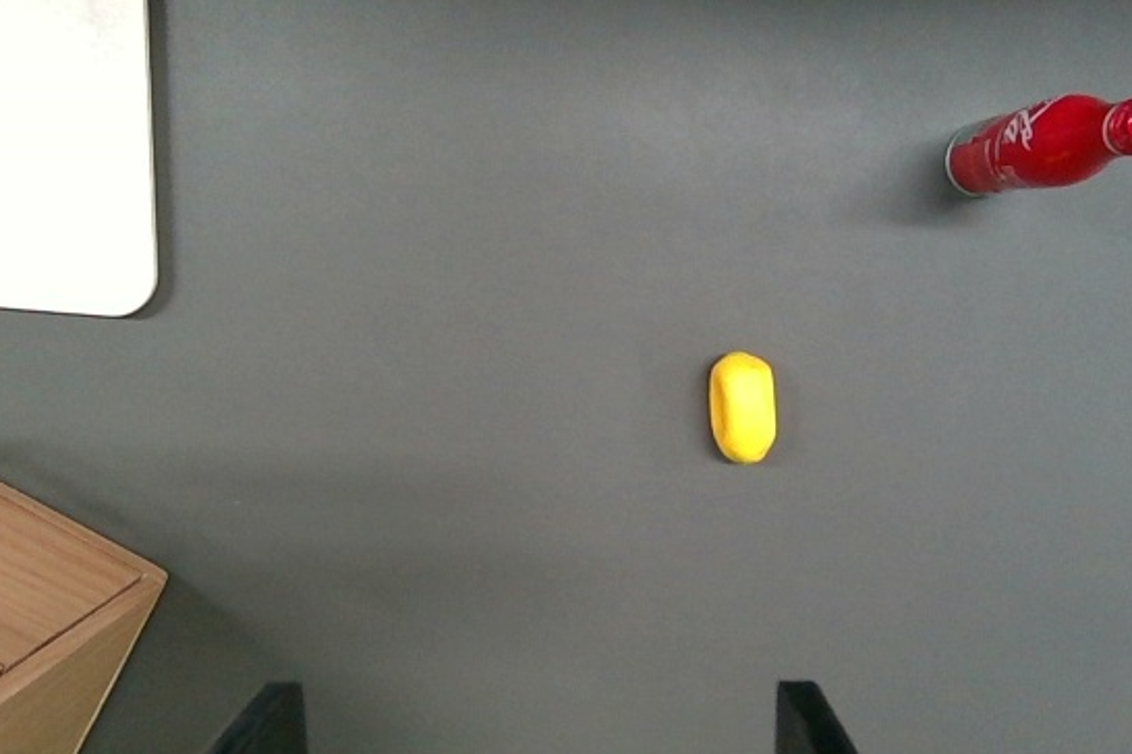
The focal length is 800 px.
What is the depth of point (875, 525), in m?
0.634
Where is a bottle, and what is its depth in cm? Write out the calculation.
Position in the image: (1058, 141)
Endpoints: (1053, 98), (1074, 182)
Size in the image = √((1074 - 1053)² + (182 - 98)²) = 87 px
Real size ≈ 5.0 cm
Depth = focal length × real size / size in the image = 800 × 5.0 / 87 = 46.0 cm
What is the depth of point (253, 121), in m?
0.566
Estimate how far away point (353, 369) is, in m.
0.606
